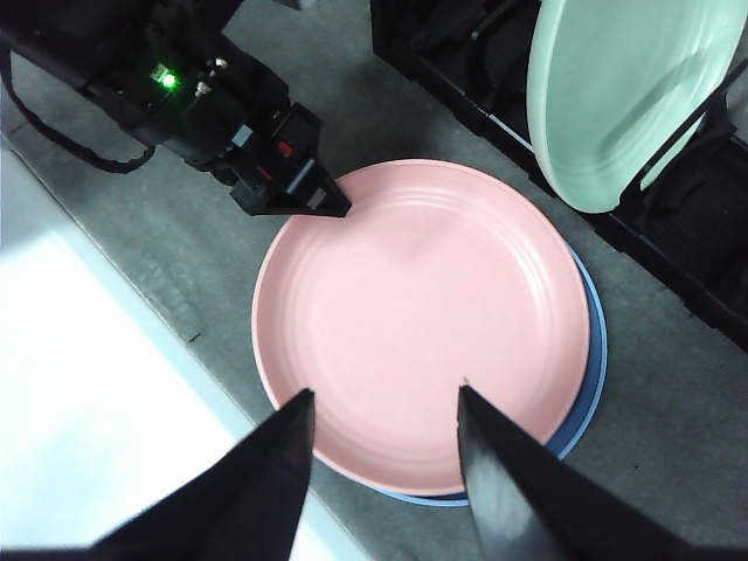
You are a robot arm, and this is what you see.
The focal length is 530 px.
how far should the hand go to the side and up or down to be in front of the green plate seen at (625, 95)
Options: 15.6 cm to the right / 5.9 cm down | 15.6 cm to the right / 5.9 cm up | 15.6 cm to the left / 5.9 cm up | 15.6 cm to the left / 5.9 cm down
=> 15.6 cm to the right / 5.9 cm up
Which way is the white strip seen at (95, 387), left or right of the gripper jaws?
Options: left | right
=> left
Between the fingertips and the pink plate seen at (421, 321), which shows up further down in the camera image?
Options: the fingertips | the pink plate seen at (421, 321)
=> the fingertips
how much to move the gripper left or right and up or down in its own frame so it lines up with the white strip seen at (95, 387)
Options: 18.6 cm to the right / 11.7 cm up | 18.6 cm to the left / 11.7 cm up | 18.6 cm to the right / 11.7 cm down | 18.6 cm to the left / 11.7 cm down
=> 18.6 cm to the left / 11.7 cm down
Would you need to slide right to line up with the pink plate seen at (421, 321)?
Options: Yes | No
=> Yes
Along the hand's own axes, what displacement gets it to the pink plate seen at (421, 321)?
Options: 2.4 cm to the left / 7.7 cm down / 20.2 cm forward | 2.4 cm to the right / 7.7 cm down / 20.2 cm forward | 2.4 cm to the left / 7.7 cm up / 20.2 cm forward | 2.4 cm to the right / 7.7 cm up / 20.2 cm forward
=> 2.4 cm to the right / 7.7 cm down / 20.2 cm forward
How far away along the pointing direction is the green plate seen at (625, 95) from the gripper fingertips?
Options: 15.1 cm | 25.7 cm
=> 25.7 cm
